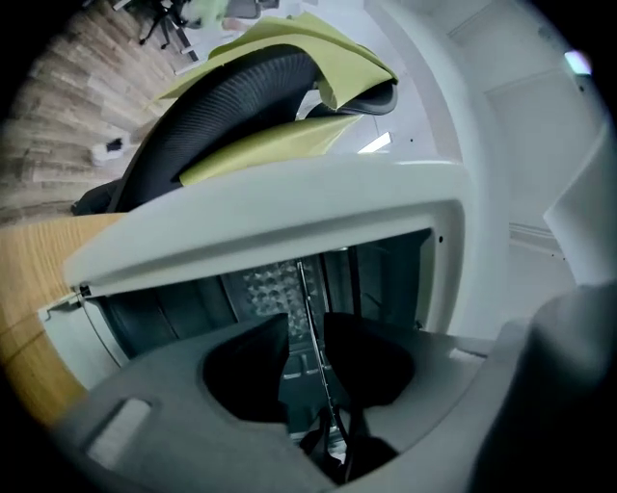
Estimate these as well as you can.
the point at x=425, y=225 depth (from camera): 5.0 cm
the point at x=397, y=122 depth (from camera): 195.7 cm
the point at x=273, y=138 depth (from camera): 21.4 cm
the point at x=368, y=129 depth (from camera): 256.2 cm
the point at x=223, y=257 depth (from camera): 3.9 cm
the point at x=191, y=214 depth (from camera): 3.3 cm
